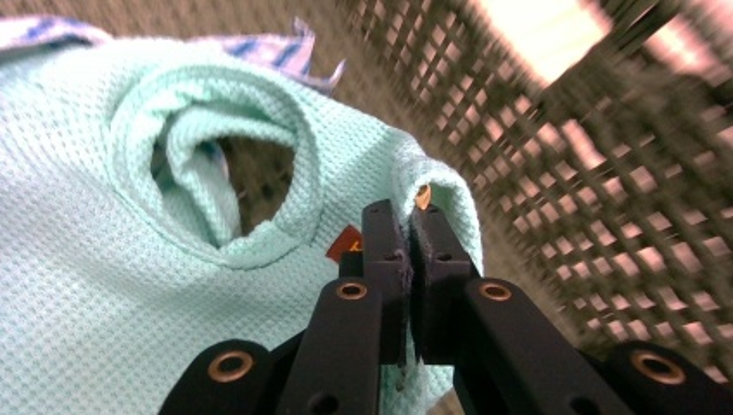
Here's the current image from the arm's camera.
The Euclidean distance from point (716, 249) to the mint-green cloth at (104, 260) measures 192 millimeters.
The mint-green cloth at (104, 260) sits 125 millimeters from the camera.
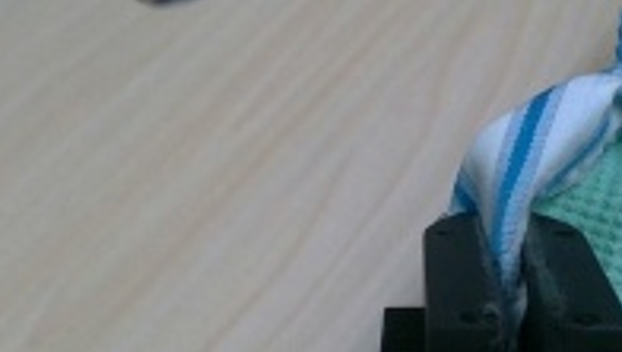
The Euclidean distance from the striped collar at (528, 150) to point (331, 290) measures 126 millimeters.
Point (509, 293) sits 91 millimeters from the camera.
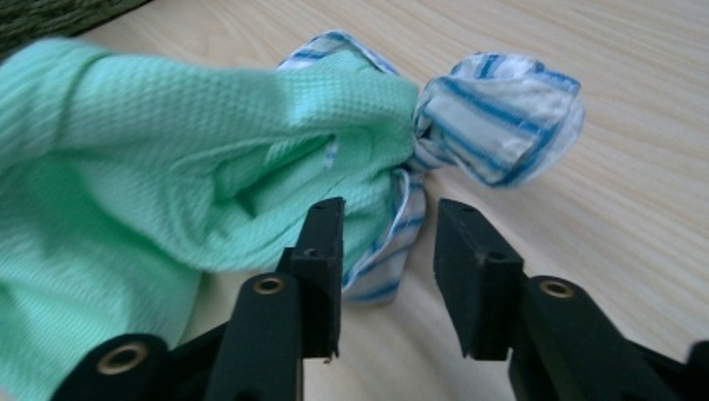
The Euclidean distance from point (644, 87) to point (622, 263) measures 103 millimeters.
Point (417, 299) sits 140 millimeters from the camera.
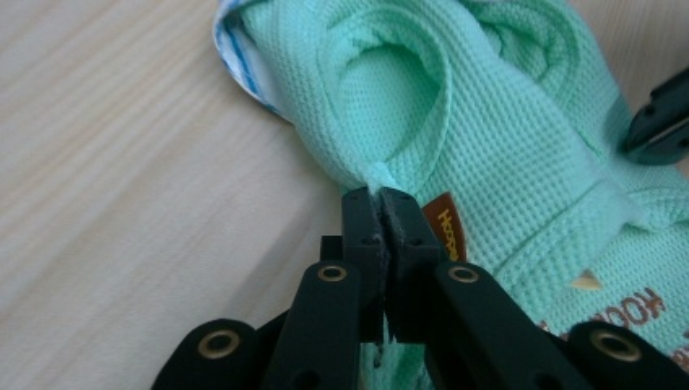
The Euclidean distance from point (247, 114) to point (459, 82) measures 79 millimeters.
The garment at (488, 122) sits 98 millimeters from the camera.
